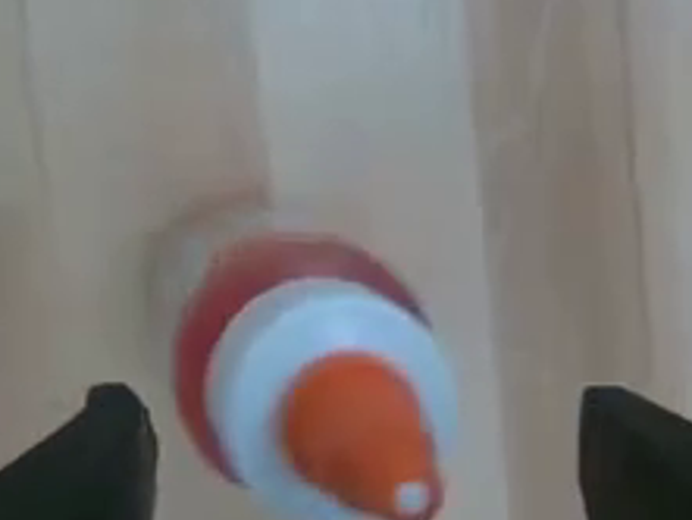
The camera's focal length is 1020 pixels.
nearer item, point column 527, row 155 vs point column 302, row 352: point column 302, row 352
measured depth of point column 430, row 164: 21.0 centimeters
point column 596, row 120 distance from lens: 21.8 centimeters
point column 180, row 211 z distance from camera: 20.0 centimeters
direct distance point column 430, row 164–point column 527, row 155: 2.1 centimeters
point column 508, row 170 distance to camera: 21.5 centimeters
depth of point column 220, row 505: 21.0 centimeters
